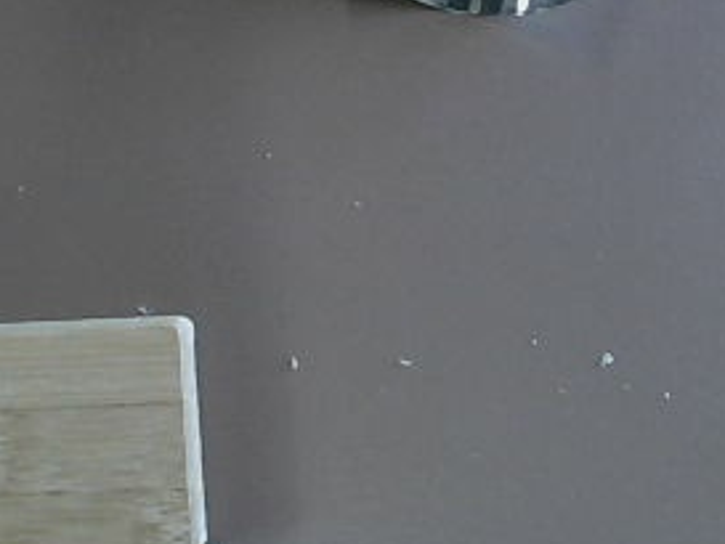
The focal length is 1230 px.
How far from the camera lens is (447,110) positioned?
31.8cm

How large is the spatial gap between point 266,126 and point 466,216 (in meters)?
0.057

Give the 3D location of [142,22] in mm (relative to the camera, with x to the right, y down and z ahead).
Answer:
(-58, -66, 318)

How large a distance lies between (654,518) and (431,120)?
0.118 meters

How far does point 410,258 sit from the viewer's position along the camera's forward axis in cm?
32.2

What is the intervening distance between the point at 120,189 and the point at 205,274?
0.105 ft

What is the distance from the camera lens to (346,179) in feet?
1.052

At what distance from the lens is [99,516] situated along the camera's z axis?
315mm

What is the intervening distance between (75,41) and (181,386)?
3.75 inches

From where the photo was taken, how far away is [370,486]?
32.9 centimetres

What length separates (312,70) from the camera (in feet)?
1.043

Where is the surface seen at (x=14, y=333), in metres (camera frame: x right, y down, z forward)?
(-0.089, 0.016, 0.311)

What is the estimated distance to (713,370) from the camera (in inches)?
12.74

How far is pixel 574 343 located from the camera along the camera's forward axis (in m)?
0.324

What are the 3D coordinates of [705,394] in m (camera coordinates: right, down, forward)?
(0.087, 0.031, 0.324)

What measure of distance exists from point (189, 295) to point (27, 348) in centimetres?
4.4

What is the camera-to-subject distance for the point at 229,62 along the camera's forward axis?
31.8 centimetres

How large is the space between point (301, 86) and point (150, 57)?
0.134ft
